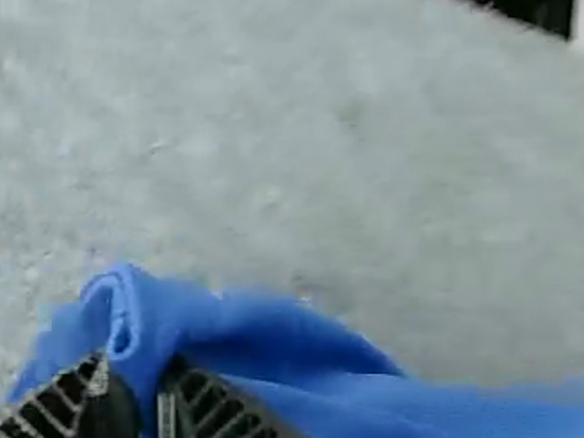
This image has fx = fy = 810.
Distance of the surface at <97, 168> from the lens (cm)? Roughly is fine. Looks like 30 centimetres.
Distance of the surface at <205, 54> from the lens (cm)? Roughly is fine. Looks like 33 centimetres.
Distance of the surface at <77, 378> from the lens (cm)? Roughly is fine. Looks like 12 centimetres.
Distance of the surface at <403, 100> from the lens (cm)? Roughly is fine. Looks like 35 centimetres.
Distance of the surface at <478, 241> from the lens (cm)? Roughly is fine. Looks like 33 centimetres.
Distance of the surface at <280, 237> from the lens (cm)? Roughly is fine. Looks like 31 centimetres.
